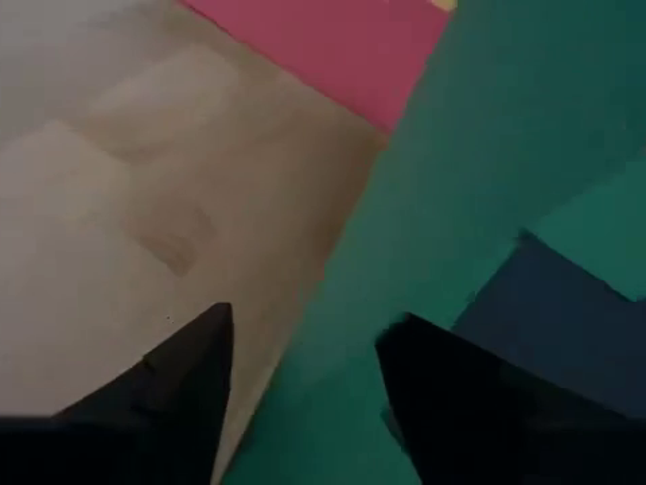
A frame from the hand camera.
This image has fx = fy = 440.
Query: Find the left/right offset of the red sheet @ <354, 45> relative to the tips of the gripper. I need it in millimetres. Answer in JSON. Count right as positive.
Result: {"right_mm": 55}
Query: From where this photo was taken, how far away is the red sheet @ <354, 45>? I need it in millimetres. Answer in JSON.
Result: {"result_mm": 314}
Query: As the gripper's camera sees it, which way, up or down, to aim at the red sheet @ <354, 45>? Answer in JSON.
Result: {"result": "up"}
